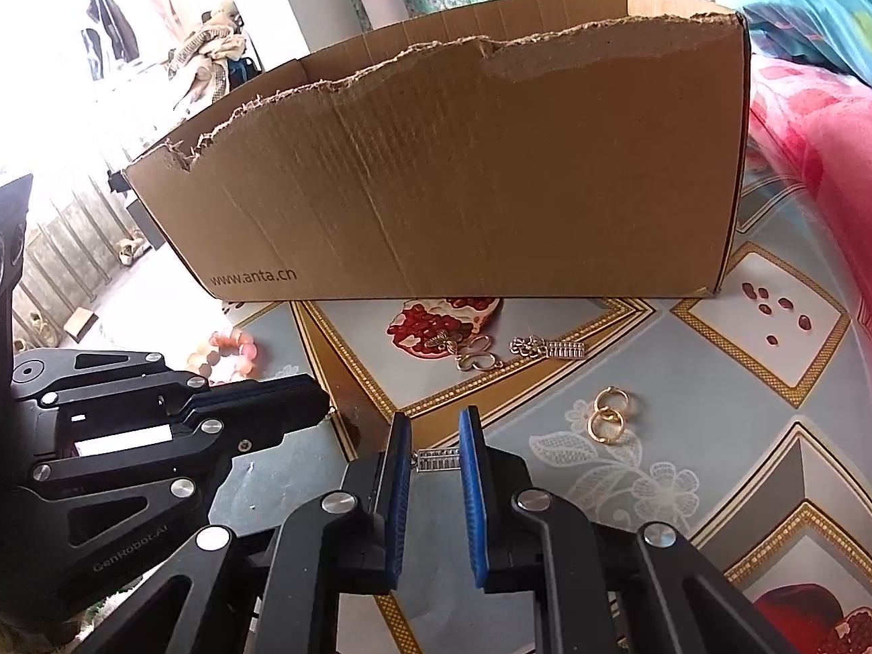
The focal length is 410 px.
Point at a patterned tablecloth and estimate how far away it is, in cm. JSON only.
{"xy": [672, 471], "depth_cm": 10.9}
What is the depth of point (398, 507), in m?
0.083
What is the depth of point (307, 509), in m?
0.075
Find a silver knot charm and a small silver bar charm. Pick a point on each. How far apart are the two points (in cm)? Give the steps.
Silver knot charm: at (548, 348), depth ≈ 15.5 cm
Small silver bar charm: at (437, 459), depth ≈ 14.0 cm
Gap in the image plane ≈ 5.7 cm
Depth gap = 15.5 − 14.0 = 1.5 cm
Straight-line distance = √(gap in the image plane² + depth gap²) = √(5.7² + 1.5²) = 5.9 cm
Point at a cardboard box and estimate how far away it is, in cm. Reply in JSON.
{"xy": [470, 182], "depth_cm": 14.2}
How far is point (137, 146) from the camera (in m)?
2.031
